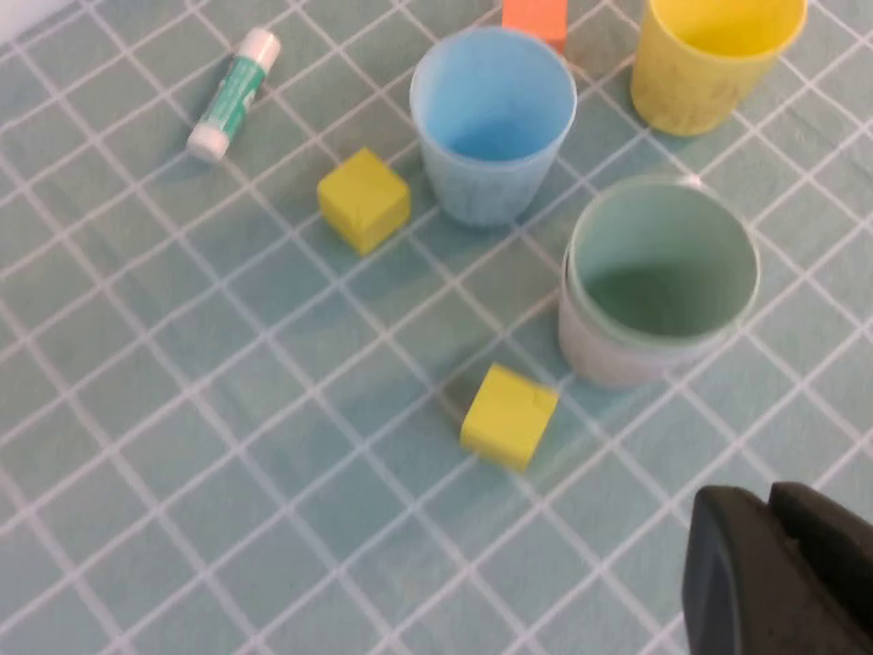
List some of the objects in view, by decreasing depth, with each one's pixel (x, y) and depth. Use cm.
- green and white tube: [212, 135], 45.5 cm
- blue cup: [494, 108], 43.7 cm
- yellow cube: [363, 199], 42.1 cm
- white cup: [659, 272], 40.4 cm
- yellow cup: [696, 60], 40.2 cm
- yellow cube: [509, 415], 38.2 cm

